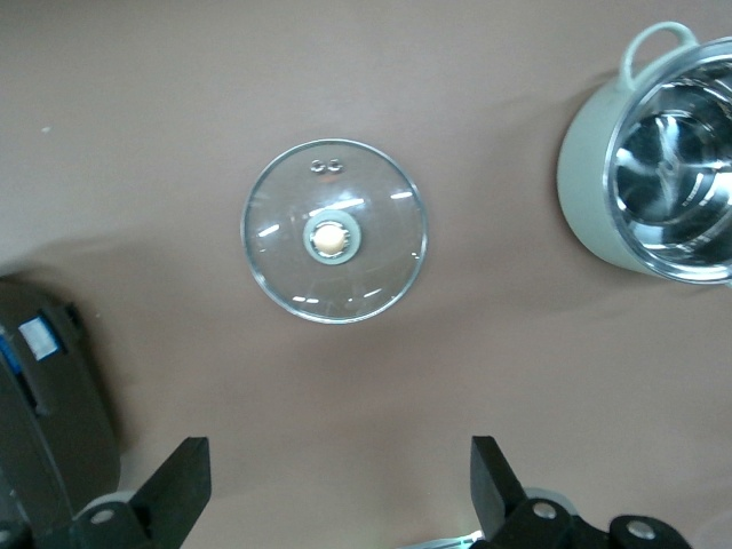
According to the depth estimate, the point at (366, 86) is 0.54 meters from the camera.
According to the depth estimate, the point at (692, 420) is 0.64 meters from the camera.
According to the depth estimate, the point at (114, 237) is 0.58 meters from the camera.
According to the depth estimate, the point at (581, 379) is 0.62 meters from the camera.
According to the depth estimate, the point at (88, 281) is 0.60 meters from the camera.
